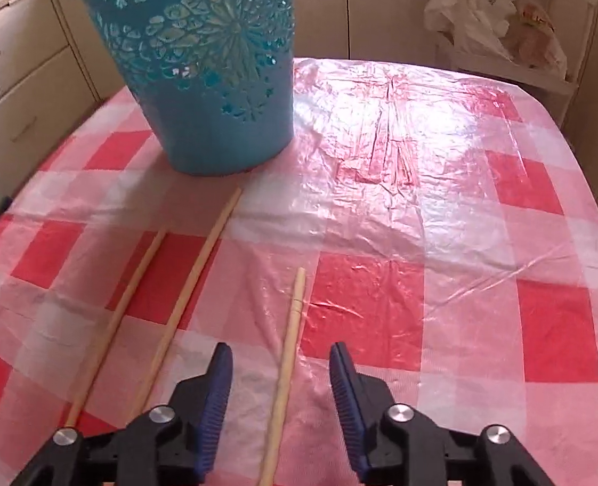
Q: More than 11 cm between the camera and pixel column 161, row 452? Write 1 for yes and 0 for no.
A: 0
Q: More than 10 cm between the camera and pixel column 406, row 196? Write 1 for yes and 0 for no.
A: 1
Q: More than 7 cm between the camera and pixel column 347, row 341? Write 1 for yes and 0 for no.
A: 1
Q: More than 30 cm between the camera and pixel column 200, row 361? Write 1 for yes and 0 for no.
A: 0
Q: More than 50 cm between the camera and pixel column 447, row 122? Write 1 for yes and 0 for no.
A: 0
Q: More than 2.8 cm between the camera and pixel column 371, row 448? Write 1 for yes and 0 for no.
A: 1
